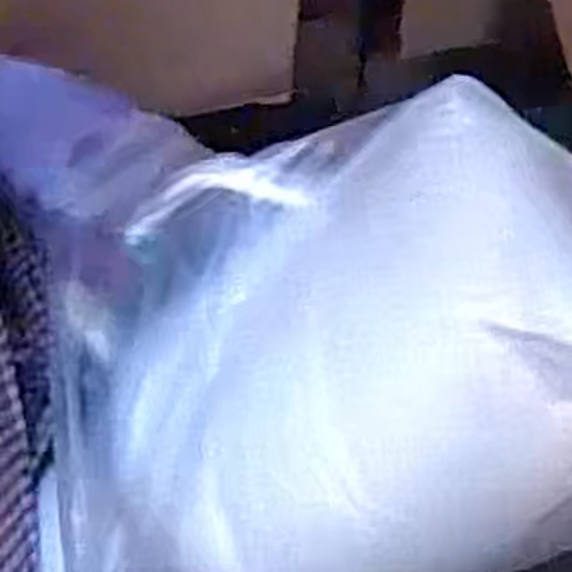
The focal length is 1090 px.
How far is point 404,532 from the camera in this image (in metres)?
0.359

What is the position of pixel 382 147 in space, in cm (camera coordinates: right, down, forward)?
(3.2, -4.5, 35.5)

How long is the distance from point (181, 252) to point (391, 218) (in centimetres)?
7.0

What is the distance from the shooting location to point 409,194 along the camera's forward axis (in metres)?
0.351

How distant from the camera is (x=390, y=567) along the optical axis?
1.203 ft

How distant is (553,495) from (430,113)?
0.421 ft

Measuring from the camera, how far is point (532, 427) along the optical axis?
0.344 m

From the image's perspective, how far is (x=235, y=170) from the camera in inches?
14.49

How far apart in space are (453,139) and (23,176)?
0.144 meters

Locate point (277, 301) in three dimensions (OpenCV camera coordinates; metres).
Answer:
(-0.003, 0.005, 0.354)

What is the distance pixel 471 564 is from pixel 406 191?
124 millimetres

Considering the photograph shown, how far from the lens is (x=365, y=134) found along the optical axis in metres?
0.361

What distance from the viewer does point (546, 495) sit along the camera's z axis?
351 millimetres

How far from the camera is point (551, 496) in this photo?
1.152 feet

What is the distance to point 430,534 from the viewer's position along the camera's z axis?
358mm

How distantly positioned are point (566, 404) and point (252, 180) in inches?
4.90

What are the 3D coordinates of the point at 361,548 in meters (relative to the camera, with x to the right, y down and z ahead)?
(0.025, 0.085, 0.363)
